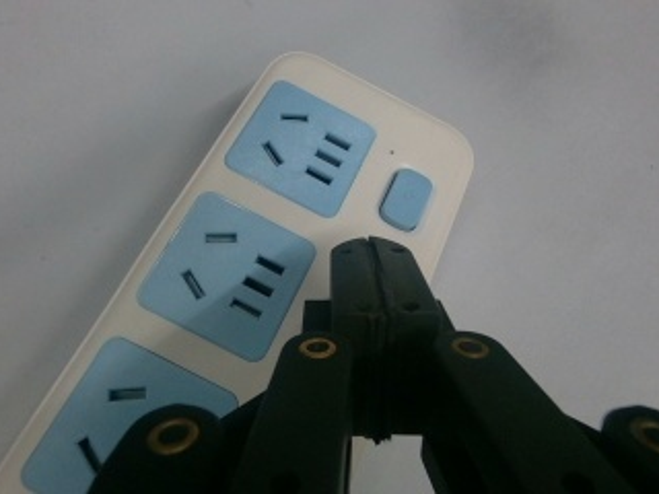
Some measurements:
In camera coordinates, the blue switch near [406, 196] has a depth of 12.8 centimetres.
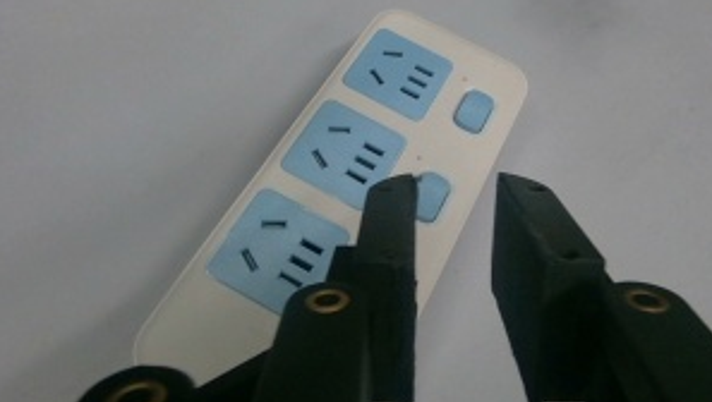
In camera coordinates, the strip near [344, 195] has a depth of 17.8 centimetres.
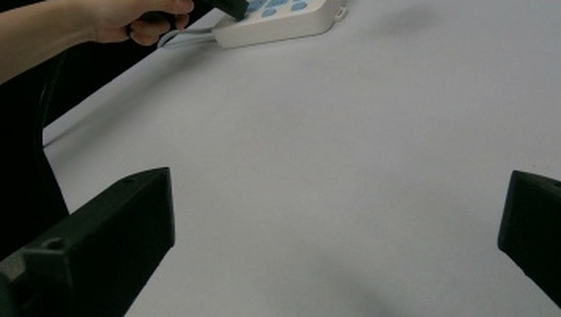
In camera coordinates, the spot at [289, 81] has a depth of 32.6 centimetres.
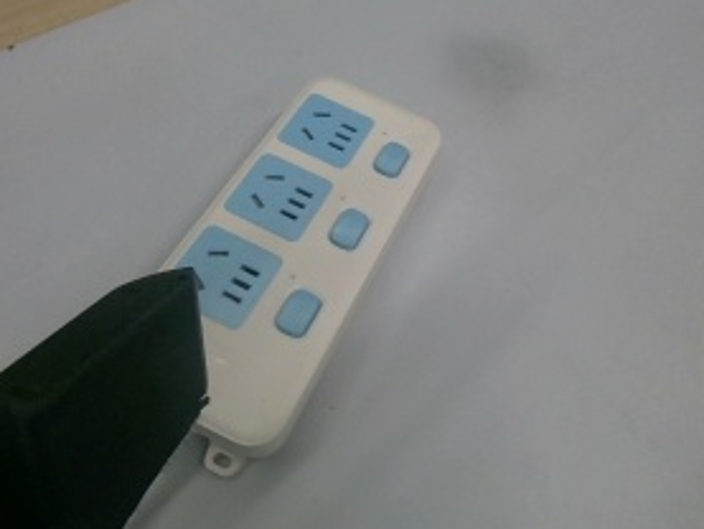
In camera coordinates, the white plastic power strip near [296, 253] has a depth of 22.4 centimetres.
